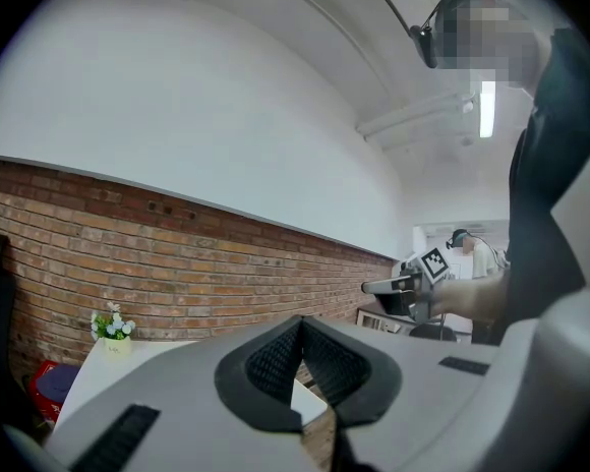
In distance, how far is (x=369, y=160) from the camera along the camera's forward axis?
1.734 m

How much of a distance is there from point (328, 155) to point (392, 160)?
2083 millimetres

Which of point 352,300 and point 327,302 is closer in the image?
point 327,302

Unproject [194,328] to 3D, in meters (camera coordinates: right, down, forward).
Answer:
(-0.511, 0.463, 0.624)

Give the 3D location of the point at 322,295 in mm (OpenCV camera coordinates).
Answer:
(242, 514, 1255)

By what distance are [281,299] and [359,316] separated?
1.209 meters

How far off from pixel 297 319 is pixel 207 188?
673 millimetres

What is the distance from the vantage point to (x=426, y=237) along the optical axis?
11.801 feet

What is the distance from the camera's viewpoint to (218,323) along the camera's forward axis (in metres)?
0.705

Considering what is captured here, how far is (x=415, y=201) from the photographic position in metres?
2.602

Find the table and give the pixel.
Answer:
[102,374]

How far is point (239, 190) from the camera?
27.10 inches

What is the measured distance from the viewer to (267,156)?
0.789m

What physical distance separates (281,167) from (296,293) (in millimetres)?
851

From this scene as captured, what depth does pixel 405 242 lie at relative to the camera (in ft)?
8.595

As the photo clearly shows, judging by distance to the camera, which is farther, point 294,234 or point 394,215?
point 394,215

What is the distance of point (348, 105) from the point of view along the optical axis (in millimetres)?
1526

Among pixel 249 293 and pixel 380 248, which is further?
pixel 380 248
